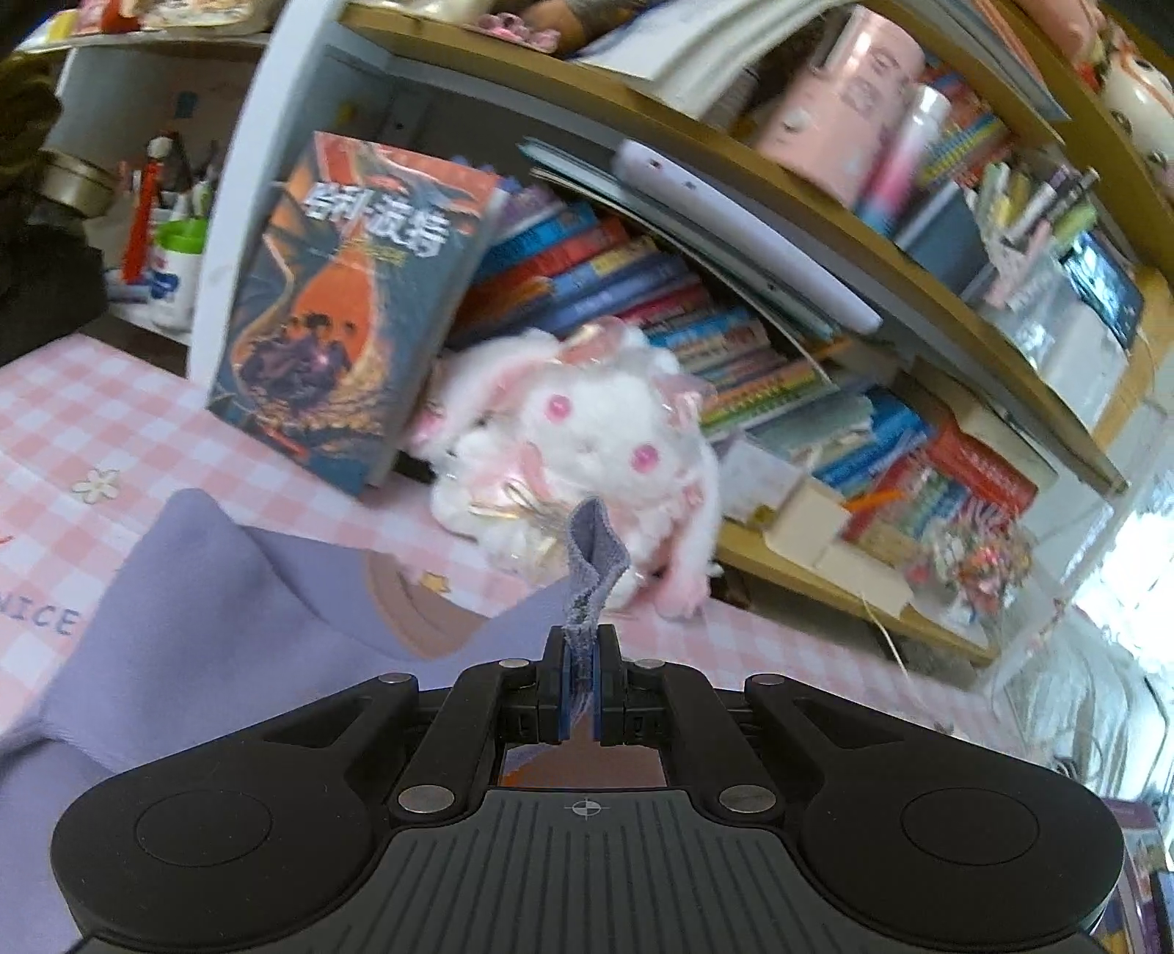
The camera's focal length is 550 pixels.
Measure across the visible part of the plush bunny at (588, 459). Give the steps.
Actual size ≈ 21.4 cm
Edges: (410, 429), (717, 481)
Size in the image = sqrt((717 - 410)^2 + (481 - 429)^2) = 311 px
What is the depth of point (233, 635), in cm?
22.1
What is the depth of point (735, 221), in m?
0.305
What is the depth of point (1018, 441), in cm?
47.6
